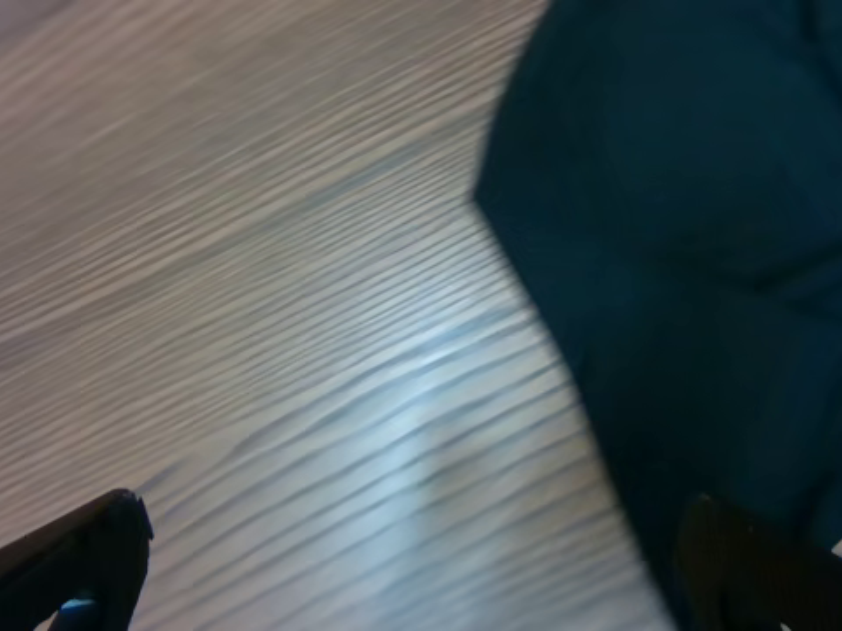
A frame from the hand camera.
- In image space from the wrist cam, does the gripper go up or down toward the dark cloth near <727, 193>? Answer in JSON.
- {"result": "up"}
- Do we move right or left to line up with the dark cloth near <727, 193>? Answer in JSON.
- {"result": "right"}
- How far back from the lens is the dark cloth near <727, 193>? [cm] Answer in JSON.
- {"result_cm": 22.6}
